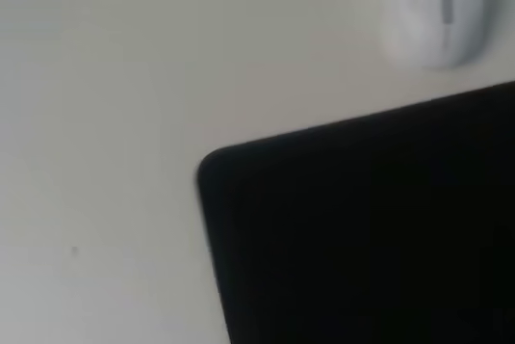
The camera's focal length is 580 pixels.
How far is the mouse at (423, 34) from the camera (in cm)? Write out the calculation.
True size ~ 6.0 cm
Opposite edges: (386, 34), (487, 34)
Size in the image = 487 - 386 = 101 px
Depth = focal length * true size / size in the image = 580 * 6.0 / 101 = 34.5 cm
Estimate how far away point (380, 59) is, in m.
0.340
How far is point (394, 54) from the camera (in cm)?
34.1
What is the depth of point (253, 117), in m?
0.330
